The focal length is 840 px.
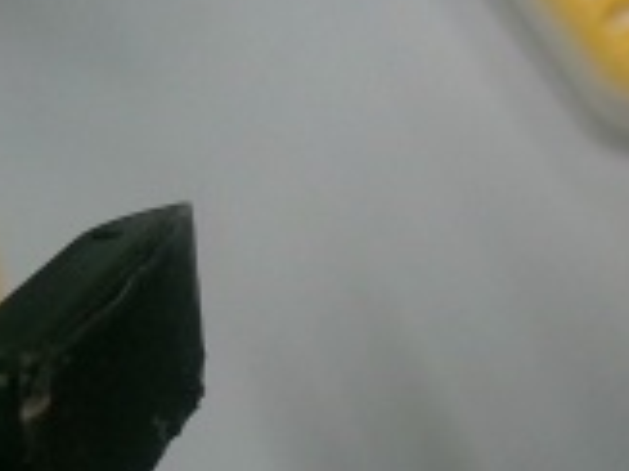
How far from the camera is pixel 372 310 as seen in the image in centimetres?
22.7

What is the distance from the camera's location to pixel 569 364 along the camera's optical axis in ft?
0.70

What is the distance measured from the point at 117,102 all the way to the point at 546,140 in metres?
0.13

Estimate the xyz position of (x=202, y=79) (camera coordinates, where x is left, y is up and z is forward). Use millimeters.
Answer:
(34, 49, 270)

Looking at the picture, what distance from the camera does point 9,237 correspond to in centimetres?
24.8

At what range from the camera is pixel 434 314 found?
0.22m

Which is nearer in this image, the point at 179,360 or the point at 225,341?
the point at 179,360

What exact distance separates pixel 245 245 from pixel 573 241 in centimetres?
9.2

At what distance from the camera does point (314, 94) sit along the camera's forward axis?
26.4cm

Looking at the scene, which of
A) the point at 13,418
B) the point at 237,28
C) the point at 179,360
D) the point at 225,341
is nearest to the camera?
the point at 13,418

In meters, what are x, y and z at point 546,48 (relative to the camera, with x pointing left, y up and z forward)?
(-0.071, 0.057, 0.247)

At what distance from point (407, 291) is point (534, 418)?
1.89 inches

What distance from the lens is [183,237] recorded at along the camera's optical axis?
0.08m

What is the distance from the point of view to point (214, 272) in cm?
23.7

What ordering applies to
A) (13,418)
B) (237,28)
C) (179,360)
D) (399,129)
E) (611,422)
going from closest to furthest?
(13,418)
(179,360)
(611,422)
(399,129)
(237,28)

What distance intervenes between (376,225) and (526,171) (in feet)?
0.16

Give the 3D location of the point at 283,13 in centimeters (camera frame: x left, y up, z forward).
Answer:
(0.9, 7.4, 28.1)

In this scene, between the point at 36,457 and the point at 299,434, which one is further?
the point at 299,434

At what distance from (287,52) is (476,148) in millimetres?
70

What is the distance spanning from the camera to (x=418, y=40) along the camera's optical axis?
27.1 centimetres

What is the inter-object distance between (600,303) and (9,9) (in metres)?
0.21

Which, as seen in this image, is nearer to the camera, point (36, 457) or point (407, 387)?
point (36, 457)

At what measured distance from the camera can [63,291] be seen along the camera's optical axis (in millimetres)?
73
